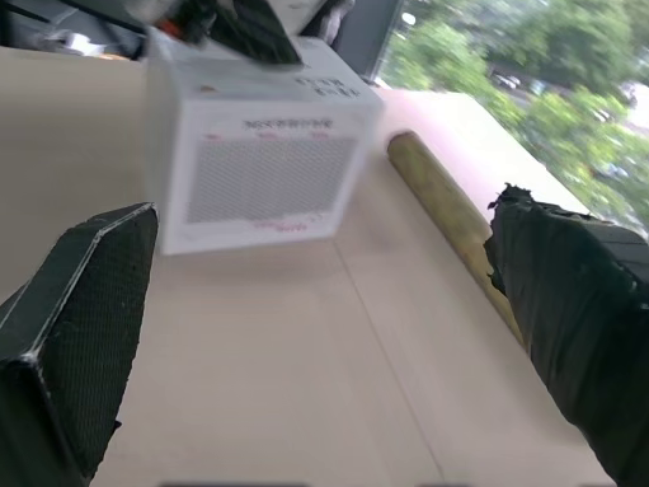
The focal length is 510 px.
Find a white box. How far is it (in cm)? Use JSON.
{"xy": [258, 146], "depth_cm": 36.3}
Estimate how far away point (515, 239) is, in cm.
9.1
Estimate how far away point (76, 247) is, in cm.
7.3
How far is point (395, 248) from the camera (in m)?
0.476
